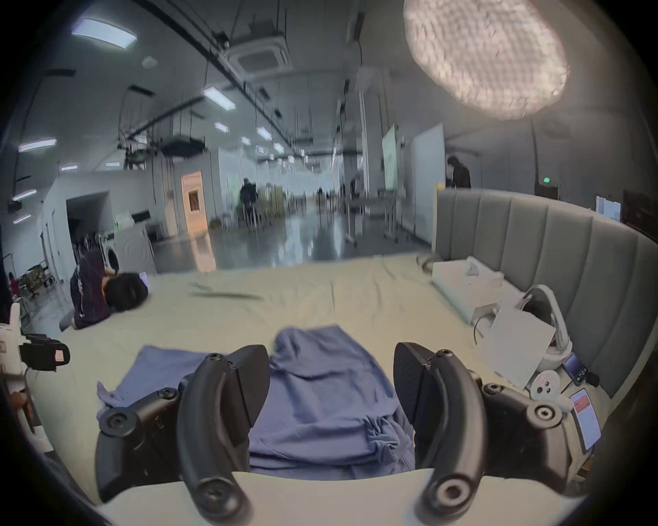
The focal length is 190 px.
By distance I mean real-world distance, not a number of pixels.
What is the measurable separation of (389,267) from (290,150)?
712.3cm

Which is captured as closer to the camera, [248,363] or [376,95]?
[248,363]

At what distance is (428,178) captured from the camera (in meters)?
2.583

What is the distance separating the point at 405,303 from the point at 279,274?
0.560 m

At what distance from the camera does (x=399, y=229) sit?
13.104 ft

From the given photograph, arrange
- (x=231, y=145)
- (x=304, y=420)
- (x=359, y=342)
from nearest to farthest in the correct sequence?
(x=304, y=420)
(x=359, y=342)
(x=231, y=145)

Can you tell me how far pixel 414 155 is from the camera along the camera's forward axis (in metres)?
2.990

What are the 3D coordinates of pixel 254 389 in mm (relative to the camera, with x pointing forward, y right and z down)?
(65, -30, 51)

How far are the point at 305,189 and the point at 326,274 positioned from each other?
6489mm

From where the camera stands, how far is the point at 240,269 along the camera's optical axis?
0.962m

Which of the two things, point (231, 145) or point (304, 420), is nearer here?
point (304, 420)

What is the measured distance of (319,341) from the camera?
434mm

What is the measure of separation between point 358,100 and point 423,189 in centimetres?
466.7

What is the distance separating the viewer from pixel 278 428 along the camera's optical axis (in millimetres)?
242

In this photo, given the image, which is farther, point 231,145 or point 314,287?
point 231,145

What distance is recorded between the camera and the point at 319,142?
626.6 centimetres

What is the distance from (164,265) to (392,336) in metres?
4.250

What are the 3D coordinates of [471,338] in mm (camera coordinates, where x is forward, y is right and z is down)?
(386, 363, 192)

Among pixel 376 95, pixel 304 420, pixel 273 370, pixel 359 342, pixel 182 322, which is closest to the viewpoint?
pixel 304 420

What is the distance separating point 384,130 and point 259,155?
4408 mm

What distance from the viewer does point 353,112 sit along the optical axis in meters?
5.437

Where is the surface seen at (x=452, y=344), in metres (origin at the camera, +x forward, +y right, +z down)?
(0.384, 0.298, 0.196)

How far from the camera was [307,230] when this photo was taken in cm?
449.0
